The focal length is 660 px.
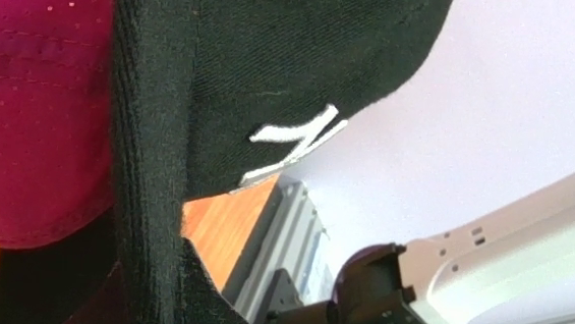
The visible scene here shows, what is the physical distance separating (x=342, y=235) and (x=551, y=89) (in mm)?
306

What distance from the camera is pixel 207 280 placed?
11.7cm

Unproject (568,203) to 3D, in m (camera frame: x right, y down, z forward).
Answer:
(0.189, 0.029, 0.496)

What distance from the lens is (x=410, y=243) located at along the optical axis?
0.559 m

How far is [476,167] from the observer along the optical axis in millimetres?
857

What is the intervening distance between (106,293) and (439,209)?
811 millimetres

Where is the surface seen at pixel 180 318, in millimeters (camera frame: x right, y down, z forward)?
(-15, 22, 94)

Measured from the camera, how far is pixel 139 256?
0.290 ft

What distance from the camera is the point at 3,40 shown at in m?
0.129

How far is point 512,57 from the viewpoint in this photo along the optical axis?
801 mm

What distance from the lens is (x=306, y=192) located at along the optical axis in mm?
901

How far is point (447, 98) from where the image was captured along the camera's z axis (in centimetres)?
82.9

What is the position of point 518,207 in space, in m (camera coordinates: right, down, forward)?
(0.164, 0.033, 0.518)

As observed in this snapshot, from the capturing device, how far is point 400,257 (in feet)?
1.832
